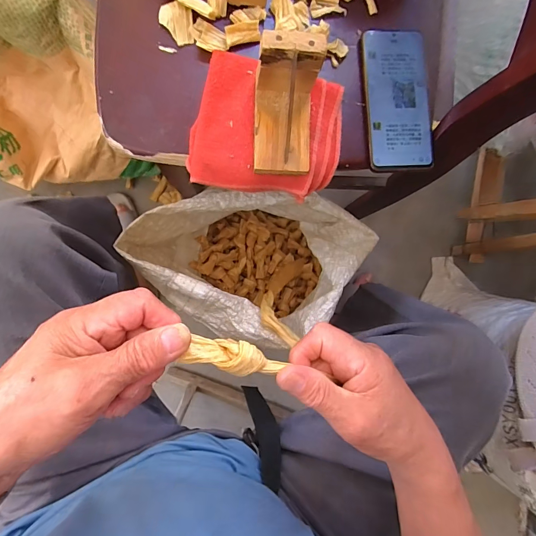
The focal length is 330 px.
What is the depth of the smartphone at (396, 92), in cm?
38.6
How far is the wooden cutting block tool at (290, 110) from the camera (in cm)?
33.0
